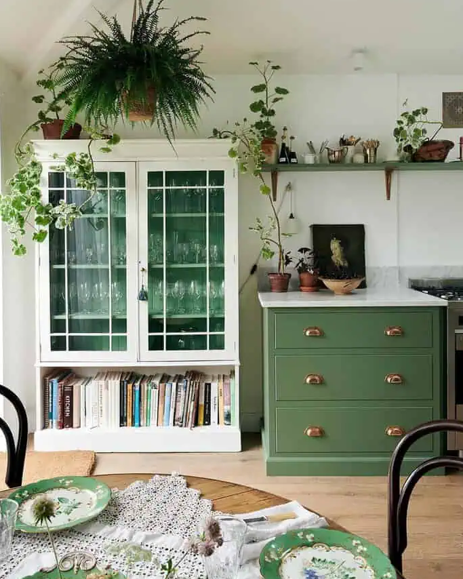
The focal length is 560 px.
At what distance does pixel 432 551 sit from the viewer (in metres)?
2.32

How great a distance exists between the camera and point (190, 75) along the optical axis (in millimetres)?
2721

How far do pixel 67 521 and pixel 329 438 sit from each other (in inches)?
83.5

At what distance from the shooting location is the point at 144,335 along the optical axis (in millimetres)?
3387

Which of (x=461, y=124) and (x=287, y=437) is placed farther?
(x=461, y=124)

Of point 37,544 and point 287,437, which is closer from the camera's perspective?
point 37,544

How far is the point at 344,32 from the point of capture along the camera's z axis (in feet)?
10.8

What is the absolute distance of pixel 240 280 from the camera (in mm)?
3723

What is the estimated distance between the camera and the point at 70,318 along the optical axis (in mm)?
3413

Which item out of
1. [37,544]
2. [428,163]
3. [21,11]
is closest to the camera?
[37,544]

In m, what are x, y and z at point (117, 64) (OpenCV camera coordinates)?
(-0.51, -1.01, 2.52)

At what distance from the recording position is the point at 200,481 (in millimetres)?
1419

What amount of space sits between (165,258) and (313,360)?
1.07m

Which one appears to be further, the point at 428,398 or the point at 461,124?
the point at 461,124

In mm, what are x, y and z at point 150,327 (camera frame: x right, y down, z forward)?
(-487, 227, 3402)

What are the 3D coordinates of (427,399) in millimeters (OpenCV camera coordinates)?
(1065, 598, 3075)

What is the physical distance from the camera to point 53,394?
135 inches

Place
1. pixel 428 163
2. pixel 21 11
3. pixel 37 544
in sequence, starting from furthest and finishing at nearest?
pixel 428 163
pixel 21 11
pixel 37 544

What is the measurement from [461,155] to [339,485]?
2184mm

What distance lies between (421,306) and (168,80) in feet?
5.70

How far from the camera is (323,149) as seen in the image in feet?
12.0

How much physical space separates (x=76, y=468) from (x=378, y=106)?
9.52ft

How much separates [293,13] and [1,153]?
187cm
